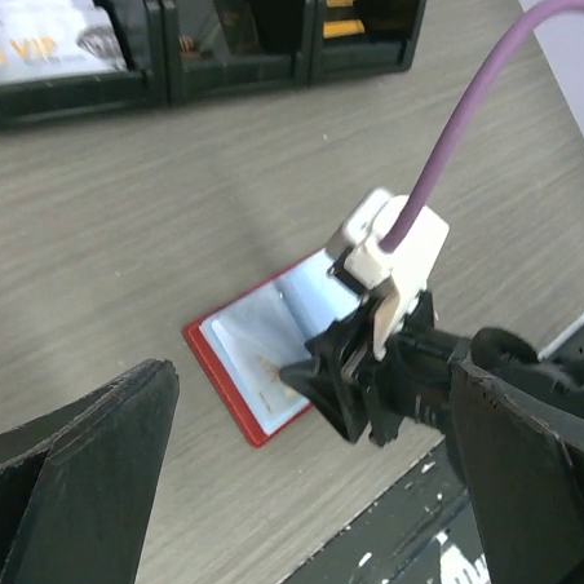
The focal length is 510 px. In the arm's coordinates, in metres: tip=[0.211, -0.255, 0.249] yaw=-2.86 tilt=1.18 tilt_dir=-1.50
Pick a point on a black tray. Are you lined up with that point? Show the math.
Black tray: at (262, 38)
Going straight down, the gripper lands at: (160, 412)
Error right in the picture ≈ 0.055 m
Error up in the picture ≈ 0.309 m
Picture right, in the arm's axes = (cos(yaw), sin(yaw)) = (cos(-2.86), sin(-2.86)) = (-0.961, -0.278)
Picture up, in the arm's axes = (-sin(yaw), cos(yaw)) = (0.278, -0.961)
Move = error right × picture right + error up × picture up = 0.055 × (-0.961, -0.278) + 0.309 × (0.278, -0.961) = (0.033, -0.312) m
Goal = tip + move = (0.211, -0.255) + (0.033, -0.312) = (0.244, -0.567) m
Distance to move = √(0.033² + (-0.312)²) = 0.314 m
Lined up (within 0.02 m)? 0.314 ≥ 0.02, so no
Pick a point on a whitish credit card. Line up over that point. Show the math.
Whitish credit card: at (21, 39)
Going straight down, the gripper lands at: (160, 412)
Error right in the picture ≈ -0.112 m
Error up in the picture ≈ 0.234 m
Picture right, in the arm's axes = (cos(yaw), sin(yaw)) = (cos(-2.86), sin(-2.86)) = (-0.961, -0.278)
Picture up, in the arm's axes = (-sin(yaw), cos(yaw)) = (0.278, -0.961)
Move = error right × picture right + error up × picture up = -0.112 × (-0.961, -0.278) + 0.234 × (0.278, -0.961) = (0.173, -0.194) m
Goal = tip + move = (0.211, -0.255) + (0.173, -0.194) = (0.384, -0.449) m
Distance to move = √(0.173² + (-0.194)²) = 0.260 m
Lined up before moving (within 0.02 m)? 0.260 ≥ 0.02, so no
